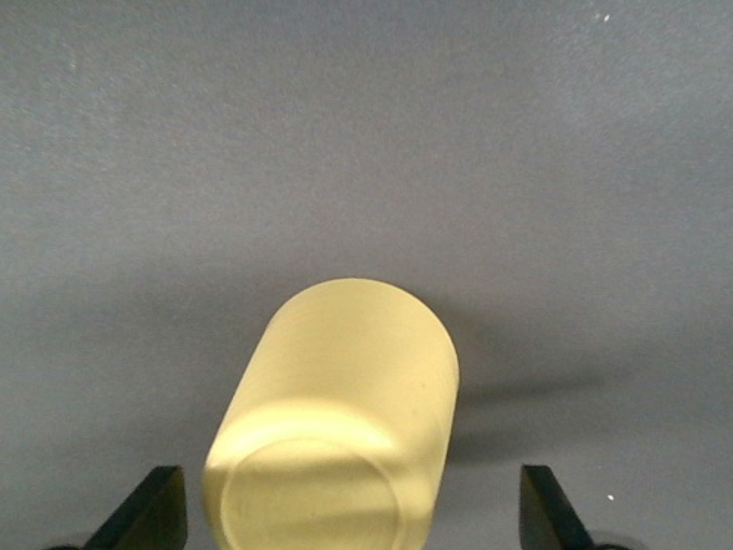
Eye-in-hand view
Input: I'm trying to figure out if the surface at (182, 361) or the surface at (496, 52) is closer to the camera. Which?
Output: The surface at (496, 52).
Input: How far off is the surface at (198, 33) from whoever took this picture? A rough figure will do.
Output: 7 inches.
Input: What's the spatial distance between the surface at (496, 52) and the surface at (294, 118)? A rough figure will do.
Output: 3 inches.
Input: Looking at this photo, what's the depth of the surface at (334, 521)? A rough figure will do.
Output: 5 inches.
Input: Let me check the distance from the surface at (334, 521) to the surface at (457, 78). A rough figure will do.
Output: 5 inches.
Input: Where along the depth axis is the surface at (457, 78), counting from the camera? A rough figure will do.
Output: 7 inches.
